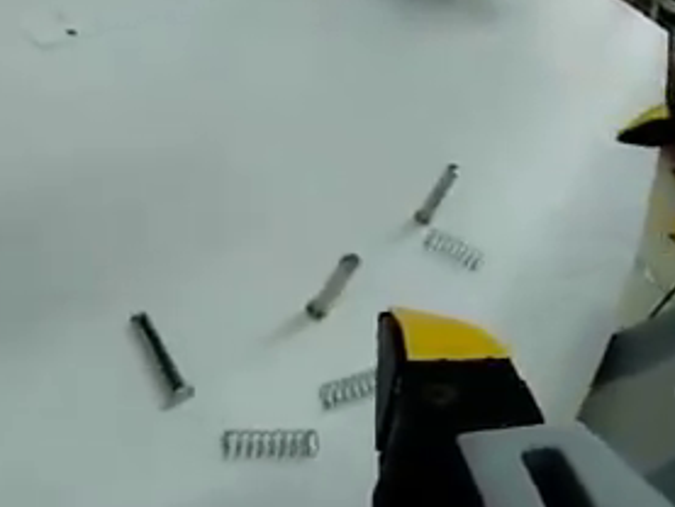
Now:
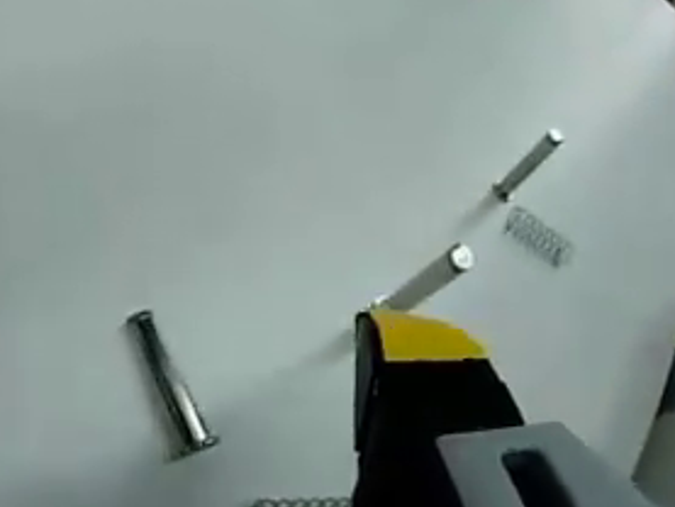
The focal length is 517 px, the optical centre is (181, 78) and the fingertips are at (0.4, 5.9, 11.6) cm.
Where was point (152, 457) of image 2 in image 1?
[155, 405]
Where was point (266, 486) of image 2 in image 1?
[238, 422]
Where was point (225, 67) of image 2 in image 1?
[198, 146]
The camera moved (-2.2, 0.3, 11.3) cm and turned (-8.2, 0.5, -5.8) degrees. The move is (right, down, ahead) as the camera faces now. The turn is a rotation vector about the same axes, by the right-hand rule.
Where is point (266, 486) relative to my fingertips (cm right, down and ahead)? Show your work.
In image 1: (238, 422)
Lens distortion: too large to triangulate
Depth by eye ≈ 14.7 cm
Right of the camera ≈ 3.2 cm
Down from the camera ≈ 15.2 cm
From the fingertips = (right, down, depth) − fingertips = (3.2, 15.2, 14.7) − (0.4, 5.9, 11.6) = (2.8, 9.3, 3.1) cm
Is that point where the fingertips would close? no
